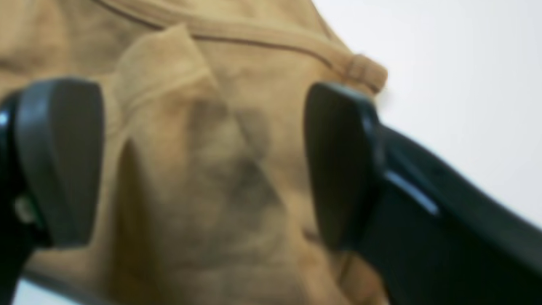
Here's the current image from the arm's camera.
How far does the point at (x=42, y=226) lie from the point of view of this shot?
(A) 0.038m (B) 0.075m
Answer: (B)
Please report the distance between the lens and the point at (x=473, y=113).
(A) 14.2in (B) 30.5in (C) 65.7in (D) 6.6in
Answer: (D)
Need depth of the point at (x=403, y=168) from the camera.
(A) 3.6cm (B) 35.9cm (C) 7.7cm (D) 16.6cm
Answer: (C)
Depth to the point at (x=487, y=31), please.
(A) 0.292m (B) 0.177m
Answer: (B)
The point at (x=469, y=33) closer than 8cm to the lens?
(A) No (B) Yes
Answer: (A)
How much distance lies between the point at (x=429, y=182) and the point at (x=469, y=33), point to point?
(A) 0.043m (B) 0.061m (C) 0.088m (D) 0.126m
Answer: (D)
